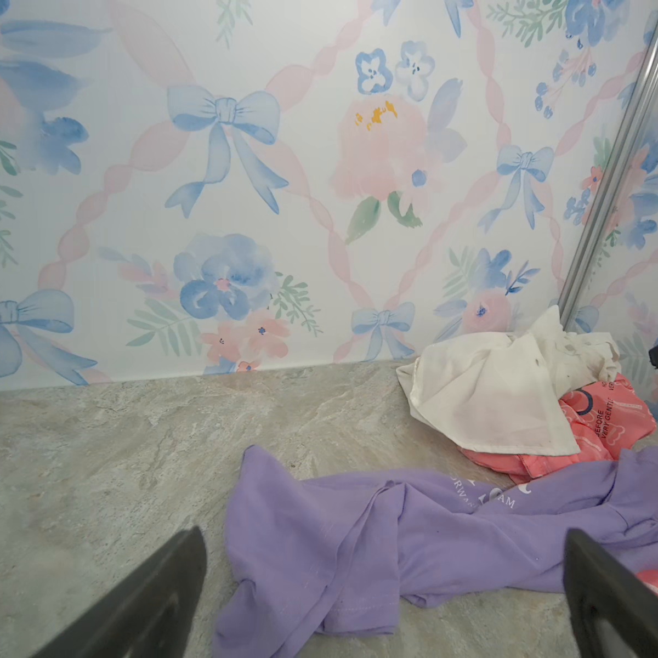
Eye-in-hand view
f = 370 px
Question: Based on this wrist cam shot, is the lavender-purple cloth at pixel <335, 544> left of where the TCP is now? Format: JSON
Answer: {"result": true}

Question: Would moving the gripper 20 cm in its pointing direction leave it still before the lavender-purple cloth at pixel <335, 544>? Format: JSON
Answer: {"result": false}

